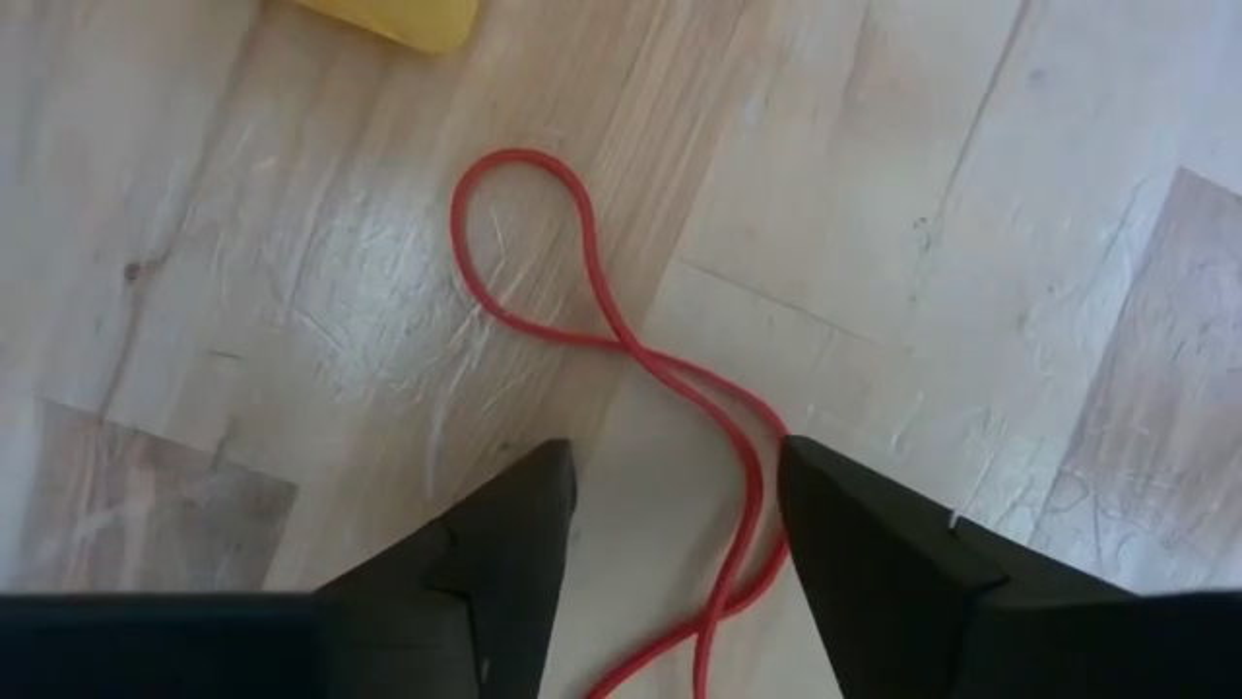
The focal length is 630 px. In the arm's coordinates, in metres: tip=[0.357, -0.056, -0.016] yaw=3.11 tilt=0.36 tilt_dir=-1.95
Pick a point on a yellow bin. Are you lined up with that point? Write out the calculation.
Yellow bin: at (433, 37)
Where the gripper would land: (683, 465)
Gap right in the picture ≈ -0.039 m
Gap up in the picture ≈ 0.067 m
Picture right, in the arm's axes = (cos(yaw), sin(yaw)) = (cos(3.11), sin(3.11)) = (-1.000, 0.032)
Picture up, in the arm's axes = (-sin(yaw), cos(yaw)) = (-0.032, -1.000)
Move = gap right × picture right + gap up × picture up = -0.039 × (-1.000, 0.032) + 0.067 × (-0.032, -1.000) = (0.037, -0.068) m
Goal = tip + move = (0.357, -0.056) + (0.037, -0.068) = (0.394, -0.124) m
Distance to move = √(0.037² + (-0.068)²) = 0.077 m
Lined up (within 0.02 m)? 0.077 ≥ 0.02, so no
